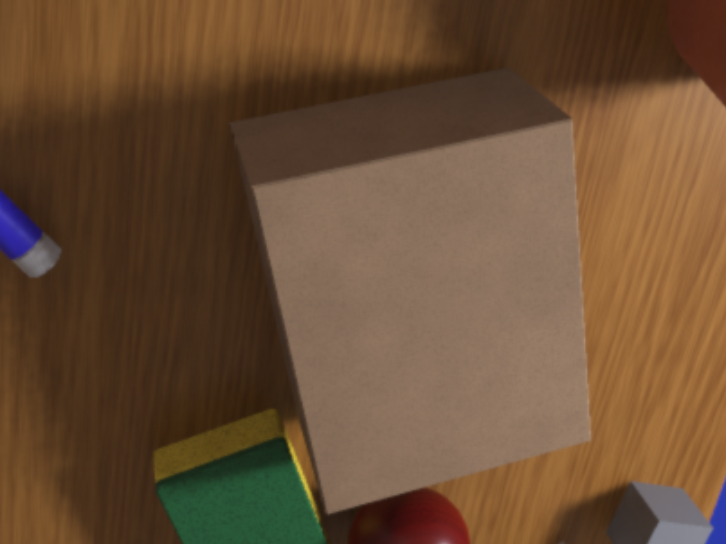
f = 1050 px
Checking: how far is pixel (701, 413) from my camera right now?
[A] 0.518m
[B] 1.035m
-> [A]
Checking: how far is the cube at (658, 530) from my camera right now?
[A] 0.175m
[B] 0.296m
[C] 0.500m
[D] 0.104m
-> [C]
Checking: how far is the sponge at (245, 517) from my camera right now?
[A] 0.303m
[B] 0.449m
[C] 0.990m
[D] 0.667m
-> [B]
